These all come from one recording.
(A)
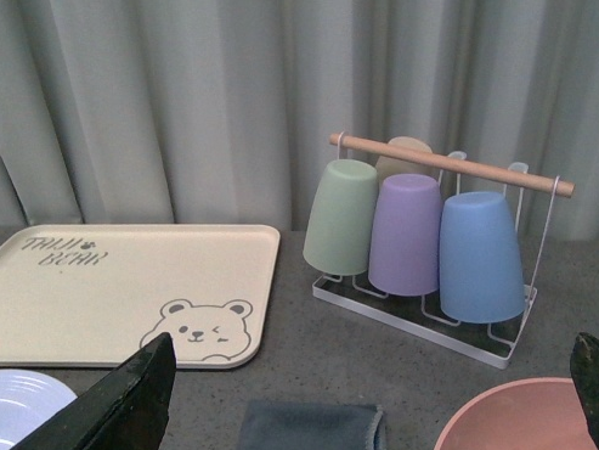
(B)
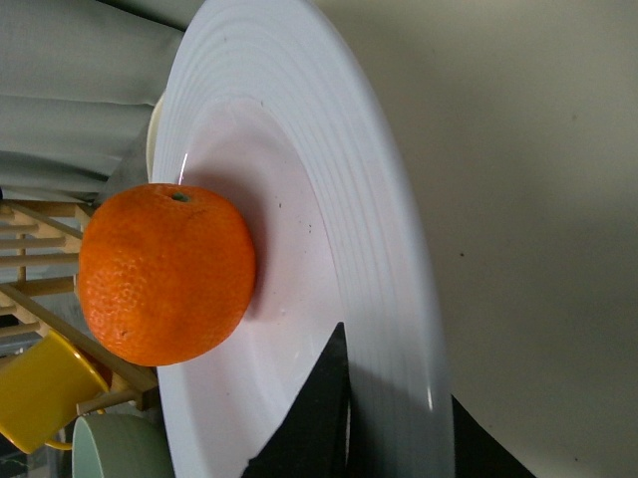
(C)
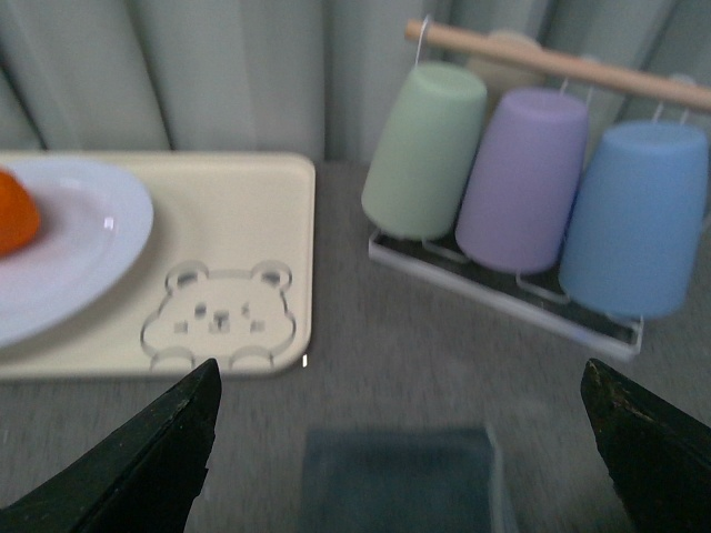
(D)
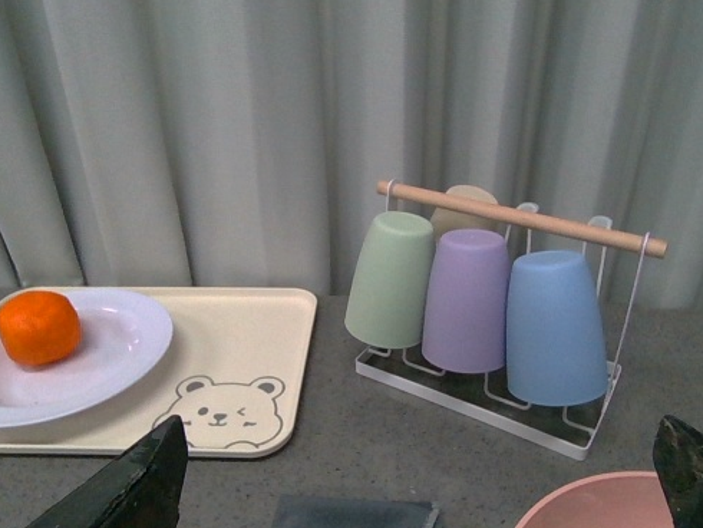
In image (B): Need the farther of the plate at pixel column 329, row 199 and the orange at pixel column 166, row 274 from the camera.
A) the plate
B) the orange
B
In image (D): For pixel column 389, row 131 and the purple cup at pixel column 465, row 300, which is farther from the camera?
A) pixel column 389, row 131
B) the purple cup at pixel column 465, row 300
A
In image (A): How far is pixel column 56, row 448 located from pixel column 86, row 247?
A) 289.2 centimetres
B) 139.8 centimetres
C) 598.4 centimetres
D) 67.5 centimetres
D
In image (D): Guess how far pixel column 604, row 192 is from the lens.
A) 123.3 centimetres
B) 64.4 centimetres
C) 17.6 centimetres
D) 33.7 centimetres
B
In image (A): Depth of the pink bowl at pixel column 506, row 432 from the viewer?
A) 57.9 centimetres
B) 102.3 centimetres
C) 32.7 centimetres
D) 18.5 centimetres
C
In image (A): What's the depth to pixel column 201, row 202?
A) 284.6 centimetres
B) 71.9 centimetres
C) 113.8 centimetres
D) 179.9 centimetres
B
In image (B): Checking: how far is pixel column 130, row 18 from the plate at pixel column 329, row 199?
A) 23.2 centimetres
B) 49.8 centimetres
A
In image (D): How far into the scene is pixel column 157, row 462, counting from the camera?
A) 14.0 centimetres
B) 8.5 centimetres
B
